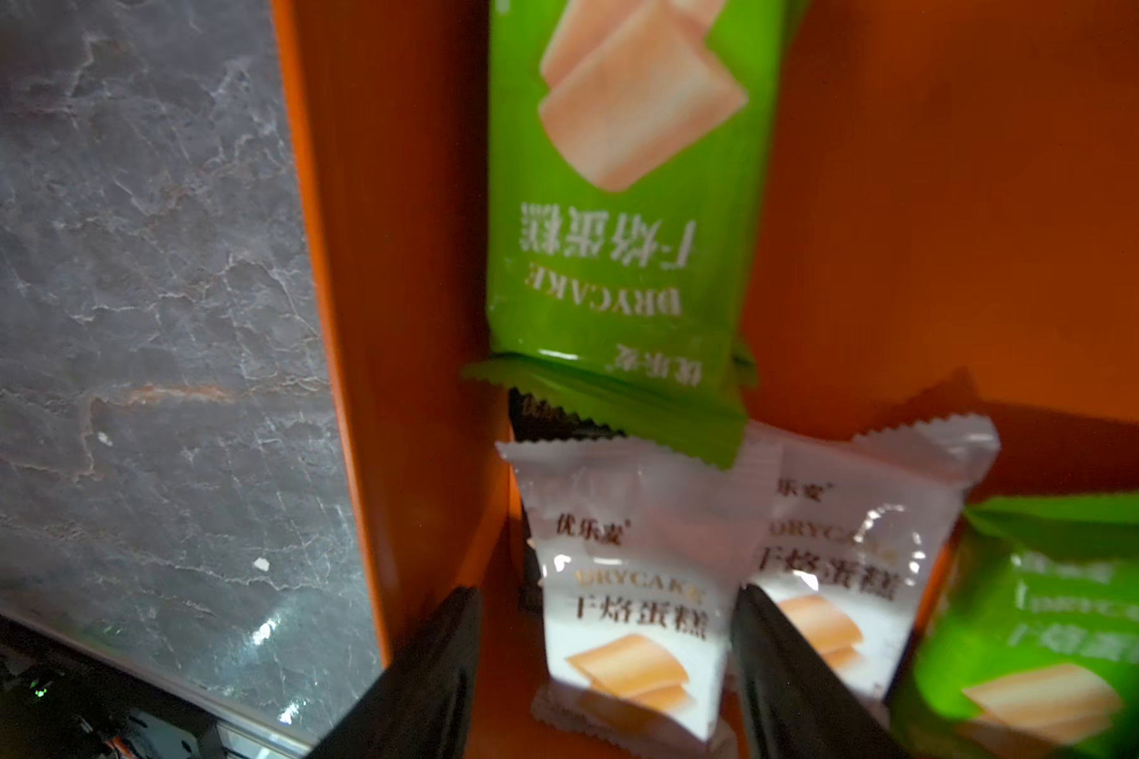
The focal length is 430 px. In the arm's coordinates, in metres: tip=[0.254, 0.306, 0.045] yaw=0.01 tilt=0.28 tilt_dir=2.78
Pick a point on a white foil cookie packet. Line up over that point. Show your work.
White foil cookie packet: pixel (647, 525)
Where the gripper would land: (602, 613)
Error right in the image ≈ 0.008 m
Error up in the image ≈ 0.022 m
Image right, in the arm's axes = (cos(yaw), sin(yaw)) = (cos(0.01), sin(0.01)) = (1.000, 0.010)
Image up, in the arm's axes = (-sin(yaw), cos(yaw)) = (-0.010, 1.000)
Move = error right × image right + error up × image up = 0.008 × (1.000, 0.010) + 0.022 × (-0.010, 1.000) = (0.008, 0.022) m
Target = tip + move = (0.254, 0.306) + (0.008, 0.022) = (0.262, 0.328) m
Length of the move = √(0.008² + 0.022²) = 0.023 m
Lined up already (within 0.02 m)? 0.023 ≥ 0.02, so no
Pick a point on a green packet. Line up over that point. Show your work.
Green packet: pixel (630, 88)
Where the gripper would land: (602, 613)
Error right in the image ≈ 0.004 m
Error up in the image ≈ 0.095 m
Image right, in the arm's axes = (cos(yaw), sin(yaw)) = (cos(0.01), sin(0.01)) = (1.000, 0.010)
Image up, in the arm's axes = (-sin(yaw), cos(yaw)) = (-0.010, 1.000)
Move = error right × image right + error up × image up = 0.004 × (1.000, 0.010) + 0.095 × (-0.010, 1.000) = (0.003, 0.095) m
Target = tip + move = (0.254, 0.306) + (0.003, 0.095) = (0.257, 0.401) m
Length of the move = √(0.003² + 0.095²) = 0.095 m
Lined up already (within 0.02 m)? 0.095 ≥ 0.02, so no
